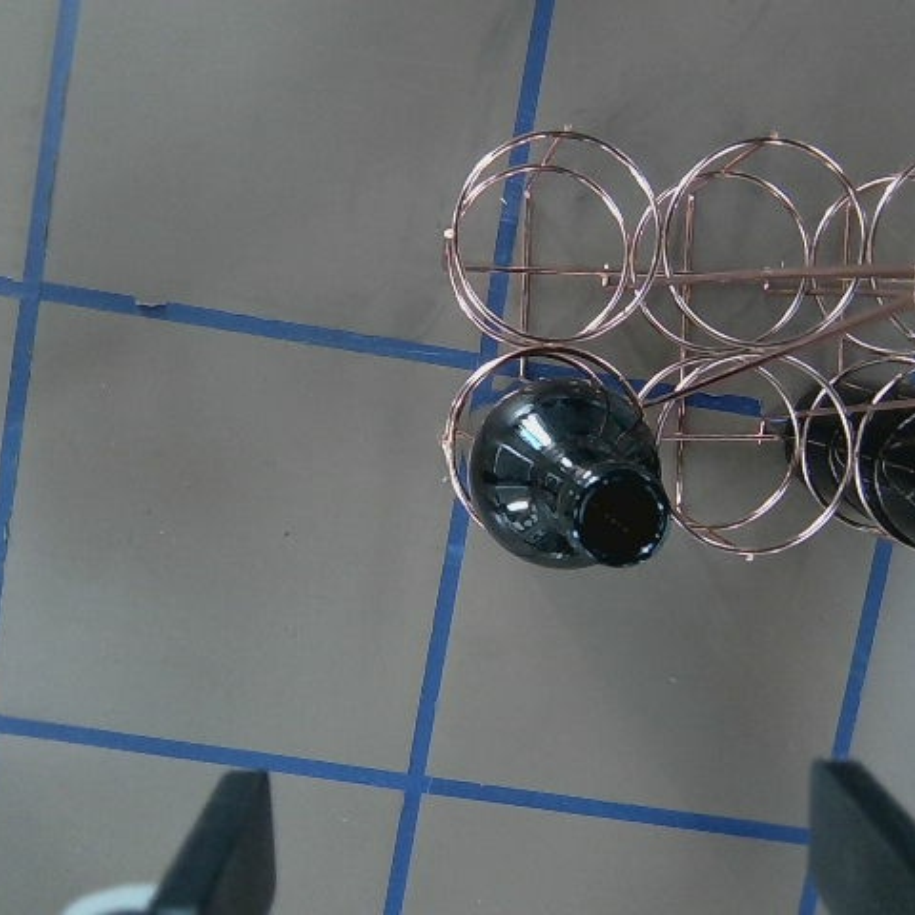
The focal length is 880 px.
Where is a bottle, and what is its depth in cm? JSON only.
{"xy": [593, 513], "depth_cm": 22.8}
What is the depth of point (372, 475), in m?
0.477
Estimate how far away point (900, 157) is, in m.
0.474
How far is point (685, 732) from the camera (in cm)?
49.7
